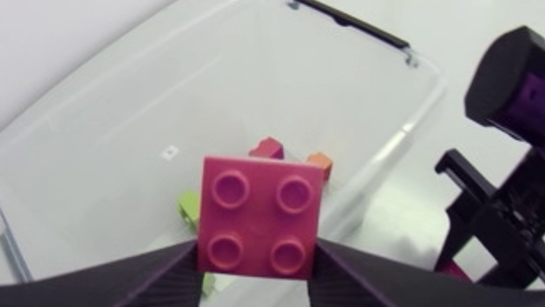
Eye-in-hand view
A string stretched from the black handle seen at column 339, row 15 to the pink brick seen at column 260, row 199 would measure eight inches.
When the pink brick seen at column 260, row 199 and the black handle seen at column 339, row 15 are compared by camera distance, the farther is the black handle.
